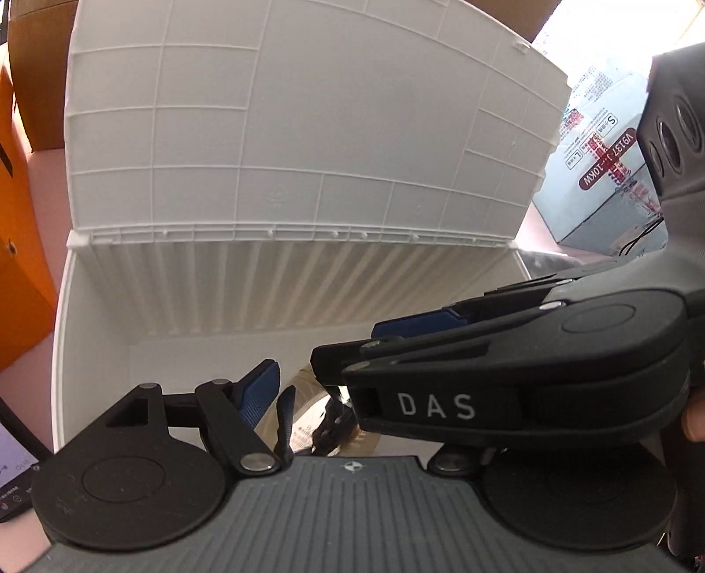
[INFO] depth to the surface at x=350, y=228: 5.1 inches
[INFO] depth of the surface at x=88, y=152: 2.8 inches
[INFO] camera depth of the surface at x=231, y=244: 4.5 inches
